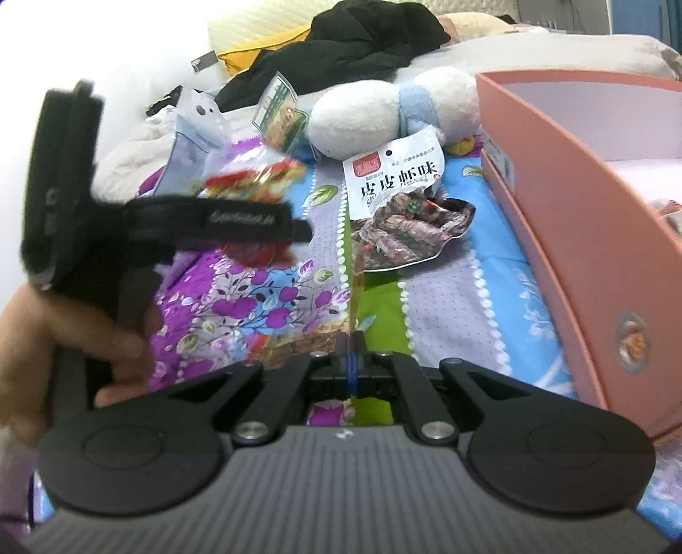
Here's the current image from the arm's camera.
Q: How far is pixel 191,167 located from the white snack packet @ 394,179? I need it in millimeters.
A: 255 mm
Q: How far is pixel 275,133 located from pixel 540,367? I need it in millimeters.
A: 441 mm
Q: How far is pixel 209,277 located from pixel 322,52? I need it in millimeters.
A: 578 mm
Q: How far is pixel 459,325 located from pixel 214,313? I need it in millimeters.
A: 212 mm
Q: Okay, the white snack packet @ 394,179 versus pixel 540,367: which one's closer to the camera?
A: pixel 540,367
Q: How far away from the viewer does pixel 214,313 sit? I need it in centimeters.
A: 27.4 cm
